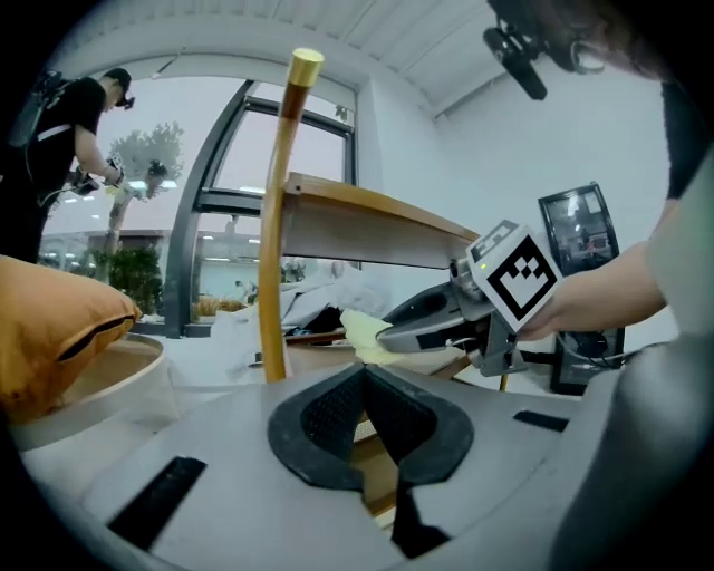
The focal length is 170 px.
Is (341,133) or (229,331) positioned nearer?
(229,331)

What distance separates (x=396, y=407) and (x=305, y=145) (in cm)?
132.5

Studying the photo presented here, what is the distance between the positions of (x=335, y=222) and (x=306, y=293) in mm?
480

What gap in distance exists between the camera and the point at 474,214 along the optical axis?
1233 mm

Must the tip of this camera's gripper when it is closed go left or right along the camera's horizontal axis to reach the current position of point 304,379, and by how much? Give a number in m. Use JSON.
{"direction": "left", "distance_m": 0.038}

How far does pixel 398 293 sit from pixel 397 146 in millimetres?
942

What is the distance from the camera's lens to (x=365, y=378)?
0.098 meters

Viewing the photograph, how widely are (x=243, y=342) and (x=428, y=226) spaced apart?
542mm

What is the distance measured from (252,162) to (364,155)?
2.250 feet

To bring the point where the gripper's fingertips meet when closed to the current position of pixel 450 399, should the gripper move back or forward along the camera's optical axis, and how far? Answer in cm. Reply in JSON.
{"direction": "back", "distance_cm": 5.0}

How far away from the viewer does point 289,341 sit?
0.368 meters

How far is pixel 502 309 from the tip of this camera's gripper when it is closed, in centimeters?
11.1

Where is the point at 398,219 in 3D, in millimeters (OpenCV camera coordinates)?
(44, -72, 182)

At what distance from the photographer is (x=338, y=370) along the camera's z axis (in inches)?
3.70

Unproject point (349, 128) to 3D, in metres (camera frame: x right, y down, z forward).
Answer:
(-0.076, -1.173, 1.018)

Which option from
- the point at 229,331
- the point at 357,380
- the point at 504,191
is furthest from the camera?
the point at 504,191

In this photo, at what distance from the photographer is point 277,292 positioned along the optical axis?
137 millimetres

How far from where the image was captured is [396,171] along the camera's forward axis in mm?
861

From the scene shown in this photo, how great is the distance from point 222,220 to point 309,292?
621mm

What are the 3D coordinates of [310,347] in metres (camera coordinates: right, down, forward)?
(-0.115, 0.152, 0.374)

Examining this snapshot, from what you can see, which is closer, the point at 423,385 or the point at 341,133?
the point at 423,385

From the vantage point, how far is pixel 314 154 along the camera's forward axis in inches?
36.79

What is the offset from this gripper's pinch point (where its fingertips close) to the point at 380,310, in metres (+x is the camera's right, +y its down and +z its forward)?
(0.082, 0.064, 0.593)

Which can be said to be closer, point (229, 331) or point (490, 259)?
point (490, 259)

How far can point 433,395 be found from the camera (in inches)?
2.55

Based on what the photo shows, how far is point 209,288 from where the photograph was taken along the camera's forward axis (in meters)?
0.676

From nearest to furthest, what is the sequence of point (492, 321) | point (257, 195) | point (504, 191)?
point (492, 321) < point (257, 195) < point (504, 191)
